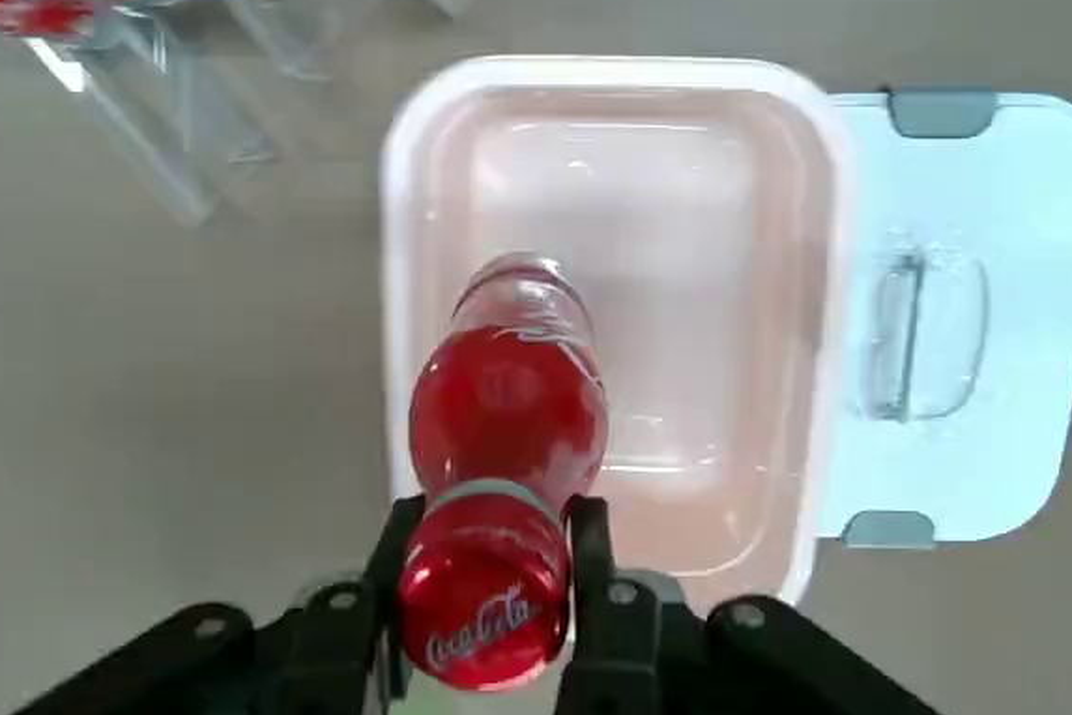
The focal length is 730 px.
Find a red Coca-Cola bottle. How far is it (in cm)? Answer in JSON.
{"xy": [507, 410], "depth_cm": 17.0}
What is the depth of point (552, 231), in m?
0.509
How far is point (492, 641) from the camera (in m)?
0.112
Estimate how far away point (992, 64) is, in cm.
46.7
